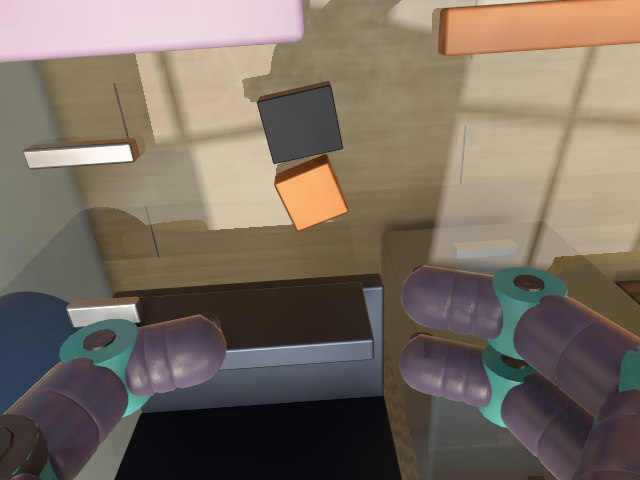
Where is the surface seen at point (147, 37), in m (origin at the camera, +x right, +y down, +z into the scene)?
(-0.085, -0.100, 0.223)

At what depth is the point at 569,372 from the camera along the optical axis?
0.074 m

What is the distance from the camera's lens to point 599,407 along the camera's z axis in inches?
2.76

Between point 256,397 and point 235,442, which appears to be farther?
point 256,397

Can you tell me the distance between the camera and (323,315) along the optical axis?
0.256m

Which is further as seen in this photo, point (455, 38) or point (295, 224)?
point (295, 224)

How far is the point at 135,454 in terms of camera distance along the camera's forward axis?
298 millimetres

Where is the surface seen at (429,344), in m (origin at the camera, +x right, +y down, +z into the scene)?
(0.025, 0.024, 0.103)

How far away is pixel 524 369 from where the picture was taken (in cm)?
9.4

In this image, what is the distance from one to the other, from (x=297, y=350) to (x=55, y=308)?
17.1cm

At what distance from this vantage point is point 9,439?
7.1 cm

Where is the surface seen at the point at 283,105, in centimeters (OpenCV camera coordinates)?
(-1.9, -7.1, 23.6)

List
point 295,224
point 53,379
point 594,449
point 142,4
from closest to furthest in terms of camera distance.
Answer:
point 594,449
point 53,379
point 142,4
point 295,224

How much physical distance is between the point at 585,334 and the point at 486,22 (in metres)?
0.197

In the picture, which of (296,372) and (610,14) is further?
(296,372)

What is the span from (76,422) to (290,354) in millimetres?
163

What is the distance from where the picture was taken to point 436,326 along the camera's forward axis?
9.4 centimetres

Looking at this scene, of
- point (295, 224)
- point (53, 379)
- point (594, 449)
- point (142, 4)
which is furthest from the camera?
point (295, 224)

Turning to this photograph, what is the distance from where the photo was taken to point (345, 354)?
239 mm

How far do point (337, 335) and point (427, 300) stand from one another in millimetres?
153

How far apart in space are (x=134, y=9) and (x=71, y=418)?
0.204 m

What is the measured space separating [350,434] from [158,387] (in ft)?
0.775

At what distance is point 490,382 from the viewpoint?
0.096 m
